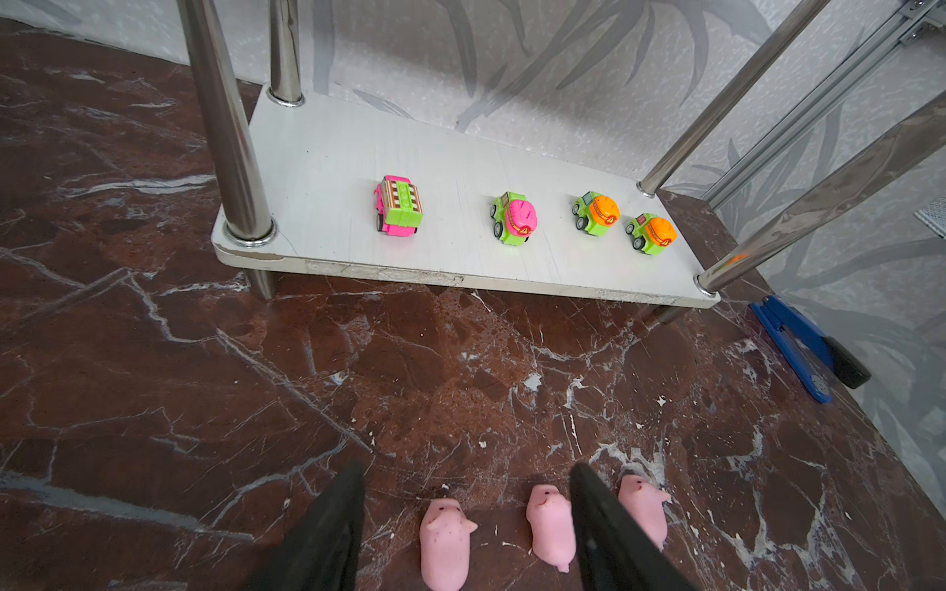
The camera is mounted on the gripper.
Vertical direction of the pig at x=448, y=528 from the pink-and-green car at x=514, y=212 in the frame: down
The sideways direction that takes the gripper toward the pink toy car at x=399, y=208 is left.
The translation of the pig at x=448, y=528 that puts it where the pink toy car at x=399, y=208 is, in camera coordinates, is 0.037 meters left, 0.192 meters up and 0.031 meters forward.
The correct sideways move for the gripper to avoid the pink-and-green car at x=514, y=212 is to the left.
